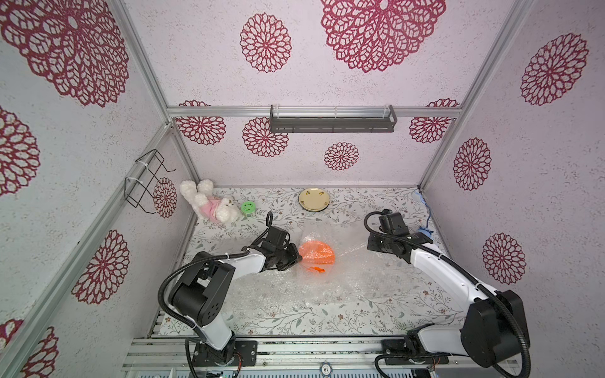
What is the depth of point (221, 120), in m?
0.99
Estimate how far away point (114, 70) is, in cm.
69.9
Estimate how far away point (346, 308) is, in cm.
85.1
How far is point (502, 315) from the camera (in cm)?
45.9
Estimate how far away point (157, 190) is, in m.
0.92
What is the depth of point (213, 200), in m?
1.04
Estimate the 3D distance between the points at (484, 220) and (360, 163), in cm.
56.1
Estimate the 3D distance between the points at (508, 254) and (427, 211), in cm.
41.3
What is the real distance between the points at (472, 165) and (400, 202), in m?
0.33
